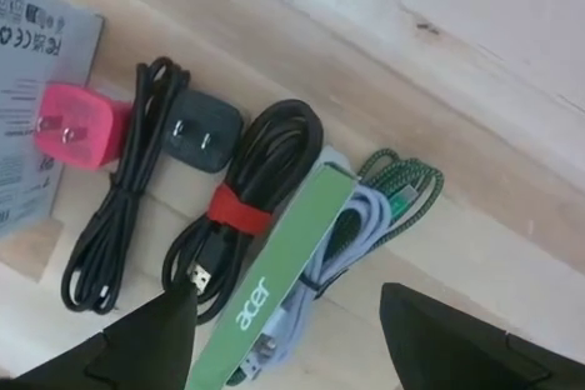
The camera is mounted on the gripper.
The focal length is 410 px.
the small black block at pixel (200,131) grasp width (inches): 1.2
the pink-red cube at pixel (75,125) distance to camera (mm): 186
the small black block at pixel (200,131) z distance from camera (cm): 18.2
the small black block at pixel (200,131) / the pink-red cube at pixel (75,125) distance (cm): 5.8
